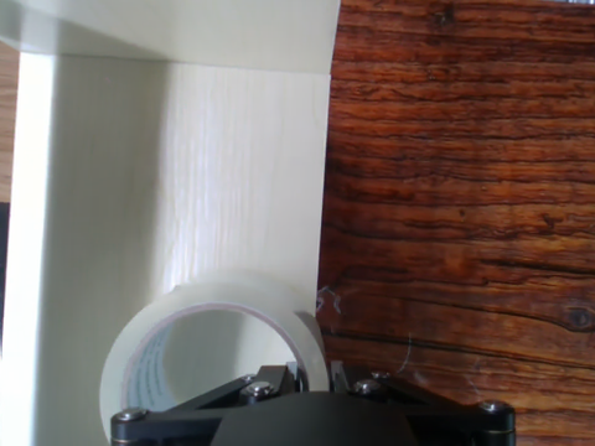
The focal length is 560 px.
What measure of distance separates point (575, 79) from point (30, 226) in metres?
0.514

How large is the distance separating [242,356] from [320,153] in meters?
0.120

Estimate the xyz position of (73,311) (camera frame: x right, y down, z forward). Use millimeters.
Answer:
(-121, 48, 310)

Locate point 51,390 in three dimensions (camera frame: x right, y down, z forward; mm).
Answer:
(-133, 91, 312)

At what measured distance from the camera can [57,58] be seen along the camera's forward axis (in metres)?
0.306

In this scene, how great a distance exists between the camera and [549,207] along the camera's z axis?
56.0 cm

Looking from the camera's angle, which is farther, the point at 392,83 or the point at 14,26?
the point at 392,83

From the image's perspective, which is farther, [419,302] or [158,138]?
[419,302]

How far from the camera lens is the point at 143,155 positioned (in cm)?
30.8

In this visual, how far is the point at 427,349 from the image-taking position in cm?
56.5

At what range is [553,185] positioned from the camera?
0.559m

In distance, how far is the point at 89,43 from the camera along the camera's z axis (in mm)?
283

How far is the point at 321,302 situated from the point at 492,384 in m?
0.193

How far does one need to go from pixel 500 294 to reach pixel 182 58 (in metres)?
0.408

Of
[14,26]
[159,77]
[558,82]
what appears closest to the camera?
[14,26]

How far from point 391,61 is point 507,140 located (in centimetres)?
14.3

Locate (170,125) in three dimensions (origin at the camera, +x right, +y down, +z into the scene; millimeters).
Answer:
(-69, -53, 307)

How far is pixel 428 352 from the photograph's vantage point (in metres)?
0.565

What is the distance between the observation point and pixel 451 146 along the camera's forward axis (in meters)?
0.562

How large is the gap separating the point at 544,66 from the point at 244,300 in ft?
1.490

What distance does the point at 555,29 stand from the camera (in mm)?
557

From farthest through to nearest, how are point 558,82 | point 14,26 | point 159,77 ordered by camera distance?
point 558,82, point 159,77, point 14,26
